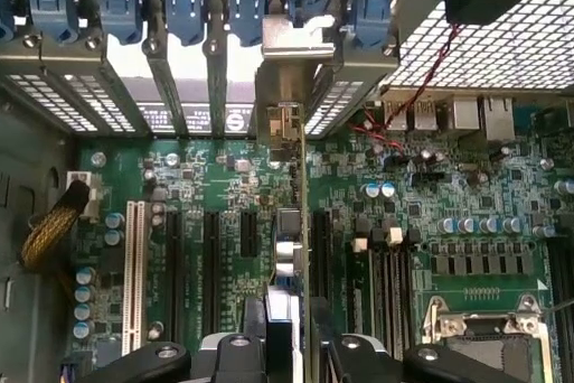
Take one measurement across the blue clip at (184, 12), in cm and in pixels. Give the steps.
Physical size ~ 1.2 cm
Opposite edges: (166, 12), (203, 12)
Size in pixels = 203 - 166 = 37 px
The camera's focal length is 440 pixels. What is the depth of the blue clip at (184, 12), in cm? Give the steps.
Distance from the camera = focal length * physical size / size in pixels = 440 * 1.2 / 37 = 14.3 cm
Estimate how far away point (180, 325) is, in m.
0.237
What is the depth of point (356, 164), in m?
0.261
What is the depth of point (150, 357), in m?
0.098
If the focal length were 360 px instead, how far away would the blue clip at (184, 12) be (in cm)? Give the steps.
Distance from the camera = focal length * physical size / size in pixels = 360 * 1.2 / 37 = 11.7 cm
